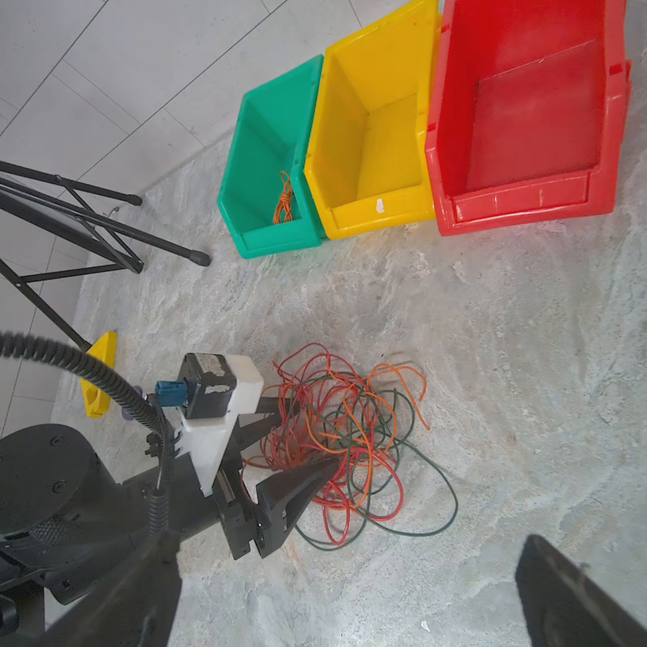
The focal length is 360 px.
> For alignment with the green bin located at (x=234, y=185), is a rightward move of the end effector required? True or false?
False
> From fingertips to the yellow bin located at (x=380, y=215), what's the distance? Answer in inches. A rough figure will do. Write numbers in words.
Twelve inches
> In the end effector's frame, what displacement reaches the red bin located at (x=514, y=207)? Answer in inches. A rough figure will do. Write numbers in words.
Right by five inches / up by two inches / forward by nine inches
> find the forward offset of the green bin located at (x=234, y=185) from the fingertips along the approach axis
Answer in inches. A rough figure will do. Write numbers in words.
Sixteen inches
> In this camera frame, is the green bin located at (x=234, y=185) above or below where the gripper is pointing, i.e. should it move up or down?
Up
